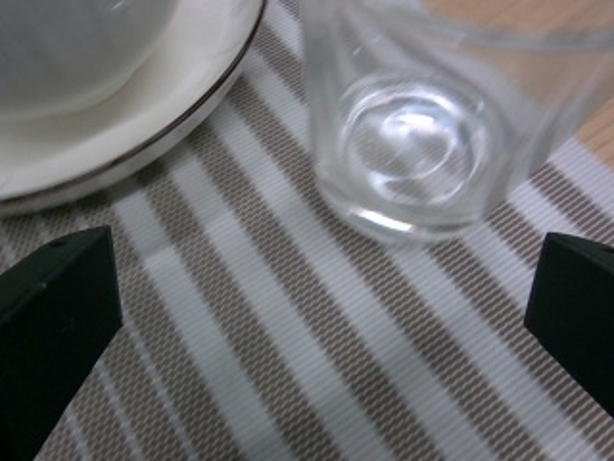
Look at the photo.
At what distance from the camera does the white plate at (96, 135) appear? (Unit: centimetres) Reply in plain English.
15.2 cm.
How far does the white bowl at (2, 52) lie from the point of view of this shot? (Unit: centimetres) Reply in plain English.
About 9.4 cm from the camera.
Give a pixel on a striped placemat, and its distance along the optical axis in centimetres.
(261, 325), 12.7 cm
